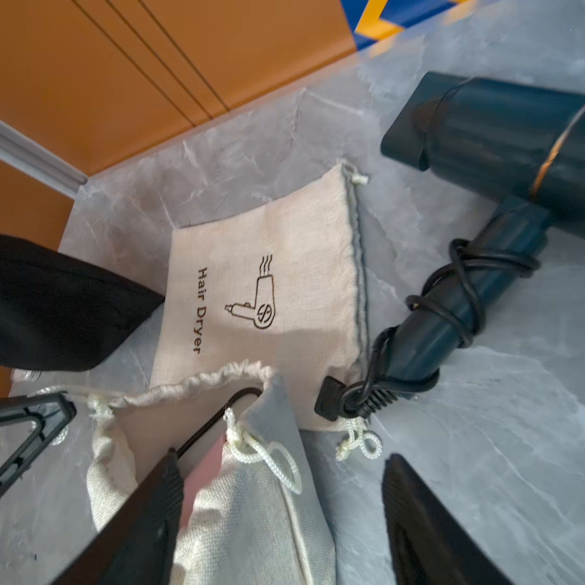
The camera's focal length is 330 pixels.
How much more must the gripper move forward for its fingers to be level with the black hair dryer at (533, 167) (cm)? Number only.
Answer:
13.1
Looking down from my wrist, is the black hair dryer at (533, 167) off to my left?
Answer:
No
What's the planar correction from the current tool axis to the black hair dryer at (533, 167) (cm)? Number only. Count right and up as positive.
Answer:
(14.0, 6.1)
